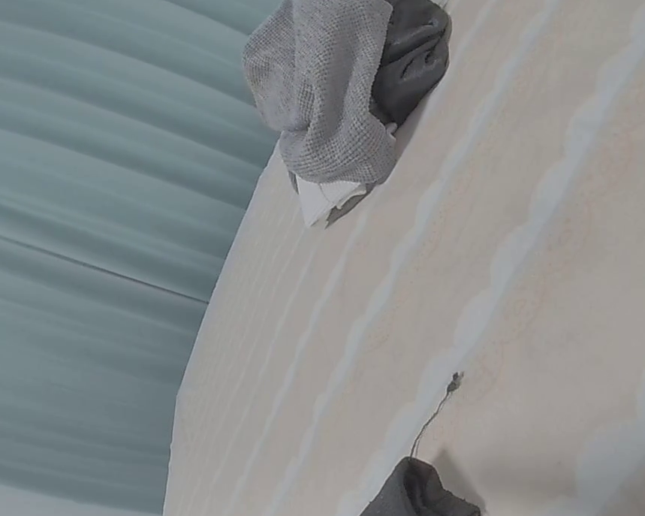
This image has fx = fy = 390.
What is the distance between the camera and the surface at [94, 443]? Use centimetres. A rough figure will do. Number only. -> 182
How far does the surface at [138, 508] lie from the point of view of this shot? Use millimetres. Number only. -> 2077
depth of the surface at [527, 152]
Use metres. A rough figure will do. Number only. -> 0.15
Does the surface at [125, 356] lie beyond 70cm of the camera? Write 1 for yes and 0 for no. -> 1
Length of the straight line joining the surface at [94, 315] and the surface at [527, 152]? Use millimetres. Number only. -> 1802
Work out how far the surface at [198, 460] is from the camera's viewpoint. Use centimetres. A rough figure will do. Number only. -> 62
